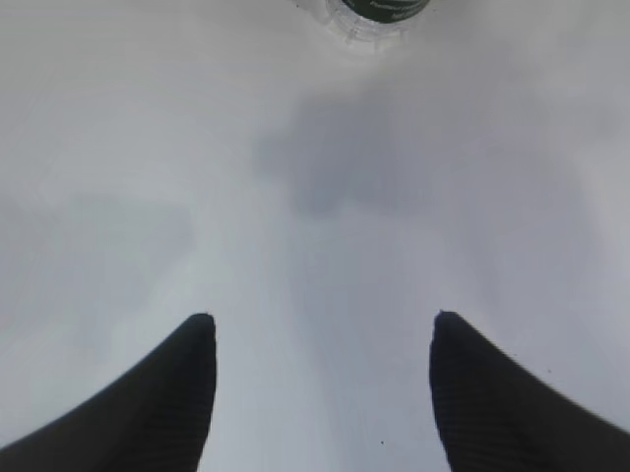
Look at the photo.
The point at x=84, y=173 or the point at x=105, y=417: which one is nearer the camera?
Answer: the point at x=105, y=417
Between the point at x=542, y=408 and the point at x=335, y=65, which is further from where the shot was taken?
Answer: the point at x=335, y=65
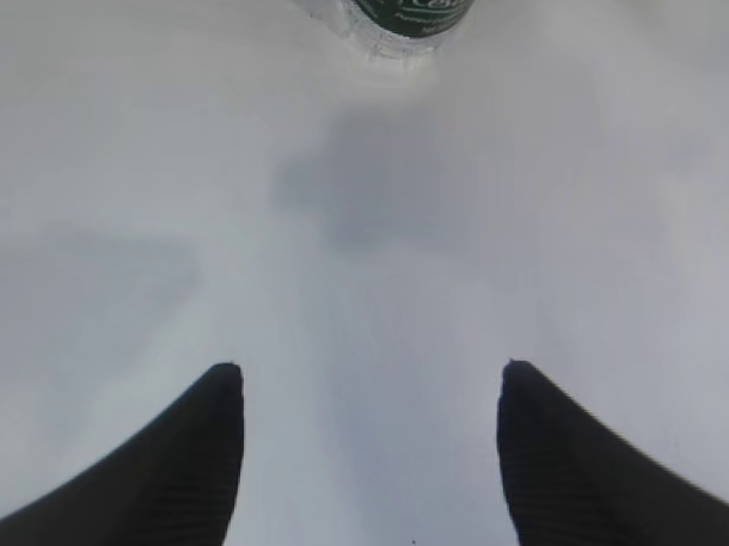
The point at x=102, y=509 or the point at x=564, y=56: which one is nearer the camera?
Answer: the point at x=102, y=509
